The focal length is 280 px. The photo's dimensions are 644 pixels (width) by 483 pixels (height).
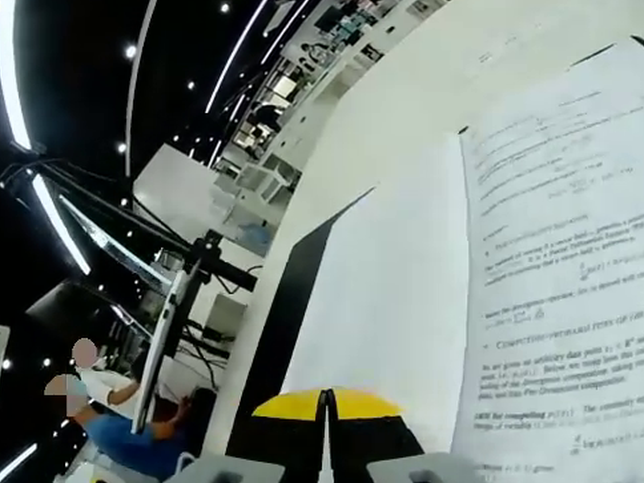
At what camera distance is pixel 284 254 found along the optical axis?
18.13 inches

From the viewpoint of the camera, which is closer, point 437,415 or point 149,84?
point 437,415

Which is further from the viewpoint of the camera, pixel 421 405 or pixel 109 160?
pixel 109 160

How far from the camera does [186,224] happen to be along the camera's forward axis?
13.488 ft

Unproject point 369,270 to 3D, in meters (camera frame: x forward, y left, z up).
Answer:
(0.216, -0.037, -0.023)

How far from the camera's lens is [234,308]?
167.2cm

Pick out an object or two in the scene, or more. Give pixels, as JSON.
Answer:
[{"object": "white paper page", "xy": [576, 250]}]

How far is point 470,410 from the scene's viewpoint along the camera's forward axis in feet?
0.28

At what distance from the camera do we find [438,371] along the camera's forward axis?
0.11 metres

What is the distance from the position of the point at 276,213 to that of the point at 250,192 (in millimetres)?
398

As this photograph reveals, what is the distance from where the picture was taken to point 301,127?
2363mm

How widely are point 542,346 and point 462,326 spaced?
1.68 inches

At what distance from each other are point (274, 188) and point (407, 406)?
3.05 metres

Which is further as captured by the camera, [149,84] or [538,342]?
[149,84]

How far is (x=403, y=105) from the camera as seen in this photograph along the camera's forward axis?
0.36 metres

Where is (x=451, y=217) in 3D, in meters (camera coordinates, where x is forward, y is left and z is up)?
(0.159, -0.079, 0.016)

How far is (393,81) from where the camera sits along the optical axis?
0.48 m

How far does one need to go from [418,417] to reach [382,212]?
0.578 ft
